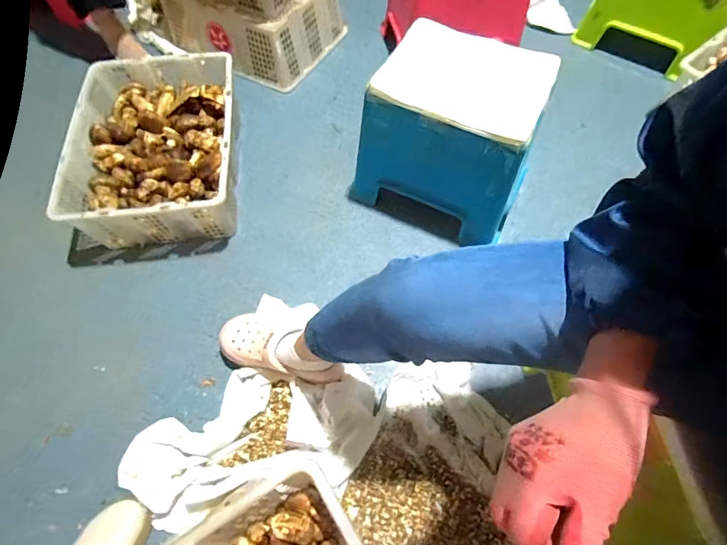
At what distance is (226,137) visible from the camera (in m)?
0.854

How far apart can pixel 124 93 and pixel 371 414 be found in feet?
3.102

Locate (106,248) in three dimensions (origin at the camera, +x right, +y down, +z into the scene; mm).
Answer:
(-586, -56, 894)

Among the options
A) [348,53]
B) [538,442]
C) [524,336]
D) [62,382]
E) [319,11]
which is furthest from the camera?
[348,53]

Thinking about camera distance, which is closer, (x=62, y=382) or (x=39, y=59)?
(x=62, y=382)

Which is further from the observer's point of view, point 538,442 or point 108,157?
point 108,157

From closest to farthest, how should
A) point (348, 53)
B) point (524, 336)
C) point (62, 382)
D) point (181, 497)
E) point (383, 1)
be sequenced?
1. point (524, 336)
2. point (181, 497)
3. point (62, 382)
4. point (348, 53)
5. point (383, 1)

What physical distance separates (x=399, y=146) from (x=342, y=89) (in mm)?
462

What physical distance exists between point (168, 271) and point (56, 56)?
82.4cm

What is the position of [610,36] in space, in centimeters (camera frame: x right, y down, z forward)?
(72.3, -69.3, 114.9)

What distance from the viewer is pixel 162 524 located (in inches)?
26.12

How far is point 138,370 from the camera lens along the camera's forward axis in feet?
2.573

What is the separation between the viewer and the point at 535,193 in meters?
0.955

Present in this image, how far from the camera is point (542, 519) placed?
250 mm

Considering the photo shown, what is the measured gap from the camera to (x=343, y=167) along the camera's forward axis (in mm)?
1010

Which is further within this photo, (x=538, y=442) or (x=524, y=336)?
(x=524, y=336)

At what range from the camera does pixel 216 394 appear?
756mm

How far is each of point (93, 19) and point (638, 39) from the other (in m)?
1.495

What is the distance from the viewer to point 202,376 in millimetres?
777

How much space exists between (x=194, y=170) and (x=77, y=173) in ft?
0.785

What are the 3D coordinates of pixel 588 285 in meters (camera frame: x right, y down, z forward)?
(0.188, 0.011, 0.327)

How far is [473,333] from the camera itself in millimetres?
349

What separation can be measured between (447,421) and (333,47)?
1.092 m
